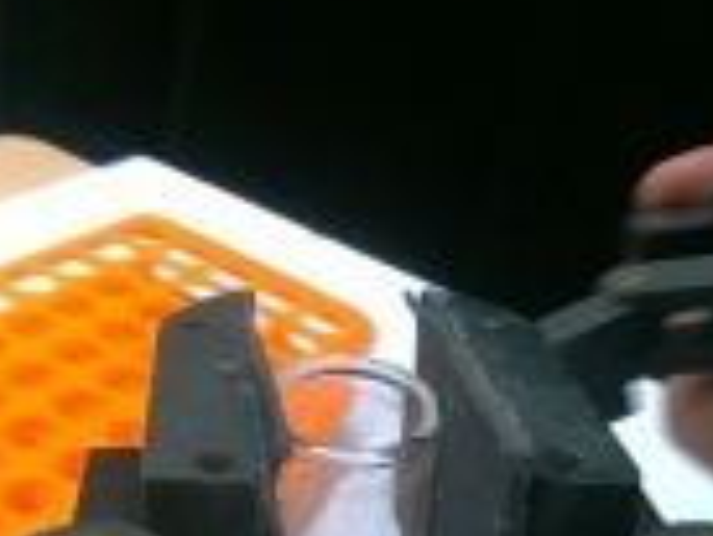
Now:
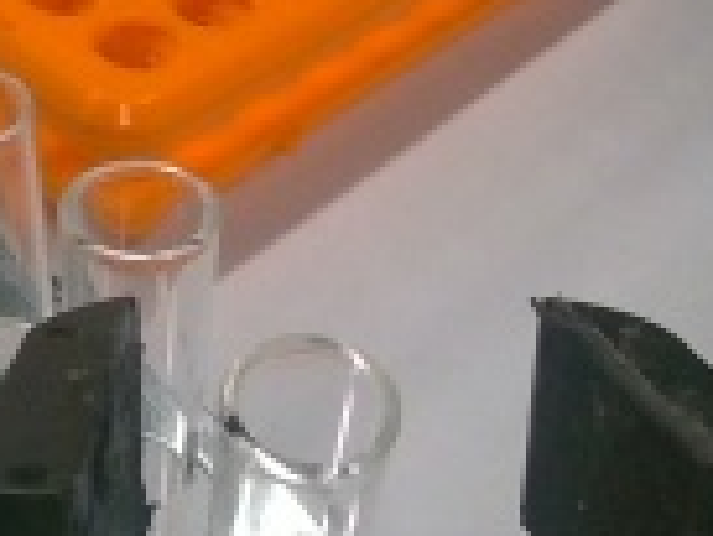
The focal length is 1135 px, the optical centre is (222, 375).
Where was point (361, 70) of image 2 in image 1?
out of view
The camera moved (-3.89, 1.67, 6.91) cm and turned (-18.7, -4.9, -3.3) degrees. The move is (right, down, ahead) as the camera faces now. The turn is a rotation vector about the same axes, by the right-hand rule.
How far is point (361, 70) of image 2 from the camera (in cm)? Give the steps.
Same point in image 1: out of view, so can't triangulate
Depth by eye ≈ 27.7 cm
